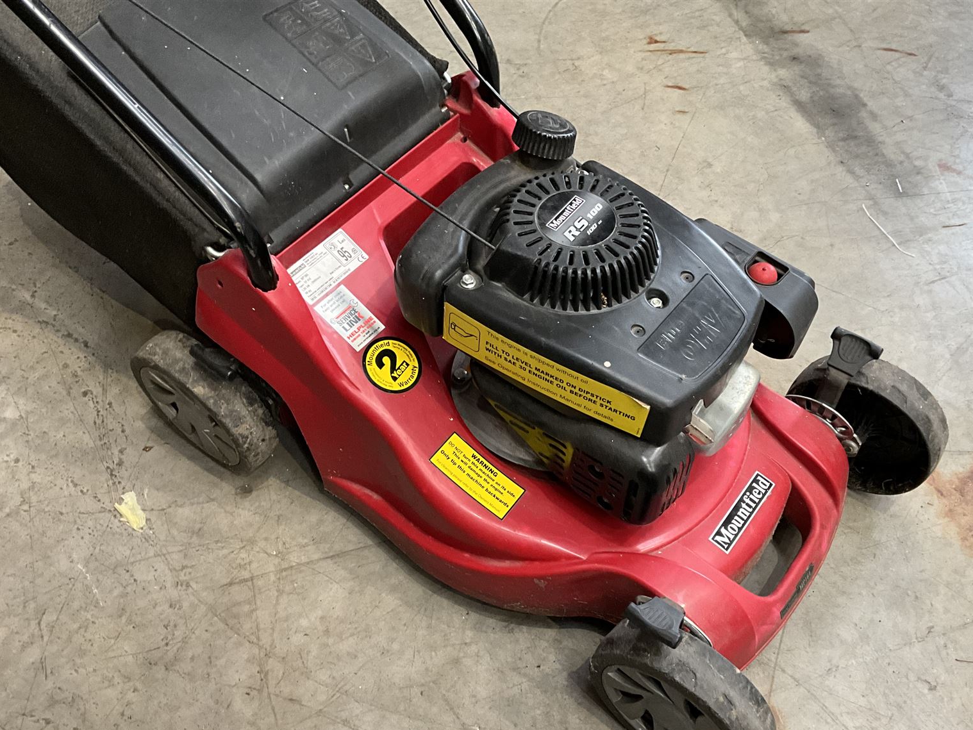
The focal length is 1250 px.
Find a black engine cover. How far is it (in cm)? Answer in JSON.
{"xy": [587, 295], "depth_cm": 94.4}
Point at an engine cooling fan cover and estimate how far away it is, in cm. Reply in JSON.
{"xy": [574, 242], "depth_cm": 95.0}
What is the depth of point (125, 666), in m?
1.139
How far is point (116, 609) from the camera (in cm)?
116.8
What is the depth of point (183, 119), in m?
1.050
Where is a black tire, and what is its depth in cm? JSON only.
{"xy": [684, 703], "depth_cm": 101.3}
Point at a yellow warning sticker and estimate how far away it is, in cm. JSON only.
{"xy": [545, 373], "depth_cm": 95.8}
